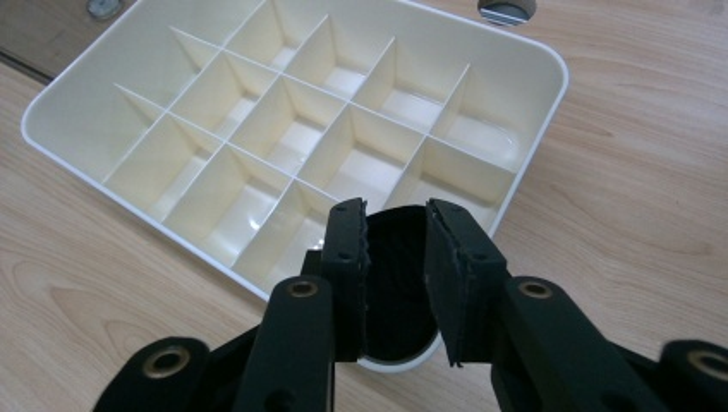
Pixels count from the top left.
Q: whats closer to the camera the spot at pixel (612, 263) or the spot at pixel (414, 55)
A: Closer: the spot at pixel (612, 263)
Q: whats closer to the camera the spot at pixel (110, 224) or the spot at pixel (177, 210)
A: Closer: the spot at pixel (177, 210)
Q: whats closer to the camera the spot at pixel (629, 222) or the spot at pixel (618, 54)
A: Closer: the spot at pixel (629, 222)
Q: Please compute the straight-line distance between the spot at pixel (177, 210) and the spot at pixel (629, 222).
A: Best guess: 29.1 cm.
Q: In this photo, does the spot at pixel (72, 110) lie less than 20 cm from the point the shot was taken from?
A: No.
